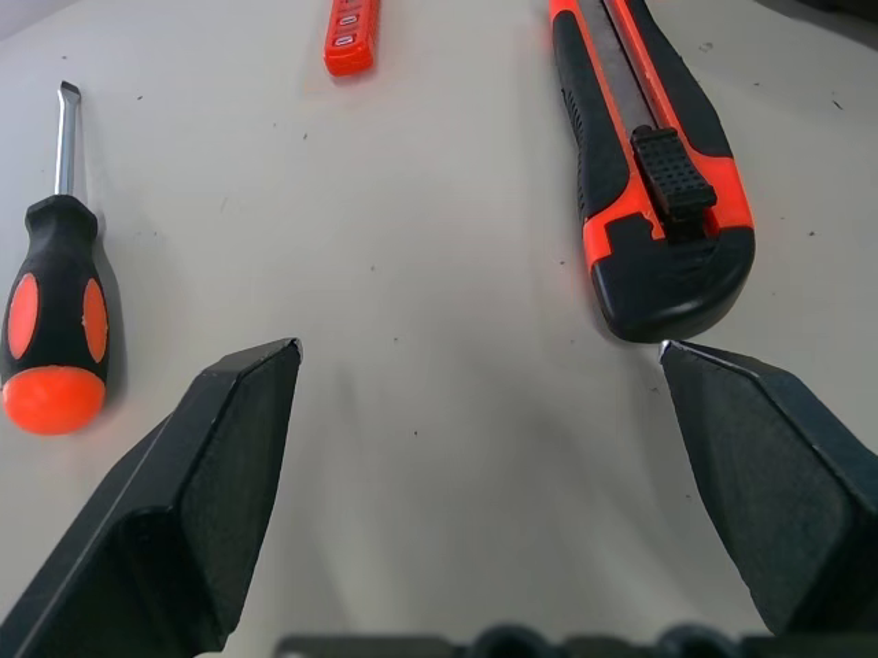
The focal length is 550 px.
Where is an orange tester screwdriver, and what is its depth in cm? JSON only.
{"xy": [52, 342], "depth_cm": 14.2}
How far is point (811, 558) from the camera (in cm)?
6.2
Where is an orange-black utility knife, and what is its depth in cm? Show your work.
Pixel: (668, 240)
Edge pixels: (580, 174), (730, 151)
Span in pixels = sqrt((730 - 580)^2 + (174 - 151)^2) = 152 px
Actual span: about 3.5 cm
Distance = focal length * actual span / span in pixels = 550 * 3.5 / 152 = 12.7 cm
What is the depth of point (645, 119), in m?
0.14
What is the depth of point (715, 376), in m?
0.08
